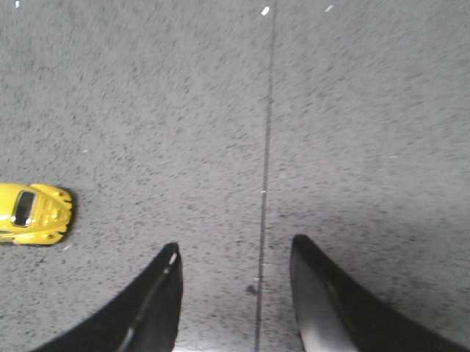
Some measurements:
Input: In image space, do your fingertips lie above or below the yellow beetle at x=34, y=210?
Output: In the image, the fingertips are below the yellow beetle at x=34, y=210.
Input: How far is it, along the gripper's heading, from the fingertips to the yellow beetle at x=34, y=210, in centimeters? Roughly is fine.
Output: 14cm from the fingertips.
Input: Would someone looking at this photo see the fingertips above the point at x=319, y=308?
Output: Yes.
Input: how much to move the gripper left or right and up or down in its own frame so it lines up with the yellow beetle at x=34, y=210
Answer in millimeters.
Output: You'd move 147mm left and 51mm down.
